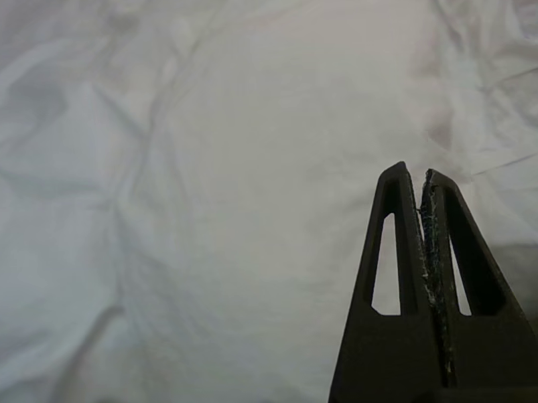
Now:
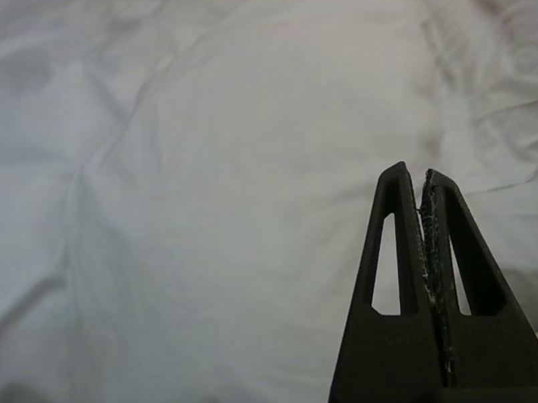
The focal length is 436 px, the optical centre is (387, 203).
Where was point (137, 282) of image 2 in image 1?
[185, 307]
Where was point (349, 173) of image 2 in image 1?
[362, 177]
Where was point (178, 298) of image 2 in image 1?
[223, 317]
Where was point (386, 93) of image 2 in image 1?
[389, 84]
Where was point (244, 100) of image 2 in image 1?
[250, 111]
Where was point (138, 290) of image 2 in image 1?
[187, 313]
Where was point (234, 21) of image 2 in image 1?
[227, 17]
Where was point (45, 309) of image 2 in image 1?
[111, 334]
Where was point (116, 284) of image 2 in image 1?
[167, 309]
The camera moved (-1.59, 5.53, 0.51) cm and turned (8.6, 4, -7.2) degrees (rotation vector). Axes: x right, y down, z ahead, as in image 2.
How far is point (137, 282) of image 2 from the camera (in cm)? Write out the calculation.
In image 1: (185, 307)
Lens distortion: small
With the camera's turn undone = (185, 307) rotated by (-8.6, -4, 7.2) degrees = (119, 354)
Shift in y = 354 - 282 = 72 px
Pixels from centre = 354 - 203 = 151 px
Depth = (focal length * move down - pixels from centre * move ahead) / shift = (436 * 5.53 - 151 * 0.51) / 72 = (2411.08 - 77.01) / 72 = 2334.07 / 72 = 32.4 cm
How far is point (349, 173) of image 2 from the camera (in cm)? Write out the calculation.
In image 1: (362, 177)
Lens distortion: small
With the camera's turn undone = (362, 177) rotated by (-8.6, -4, 7.2) degrees = (331, 238)
Shift in y = 238 - 173 = 65 px
Pixels from centre = 238 - 203 = 35 px
Depth = (focal length * move down - pixels from centre * move ahead) / shift = (436 * 5.53 - 35 * 0.51) / 65 = (2411.08 - 17.85) / 65 = 2393.23 / 65 = 36.8 cm
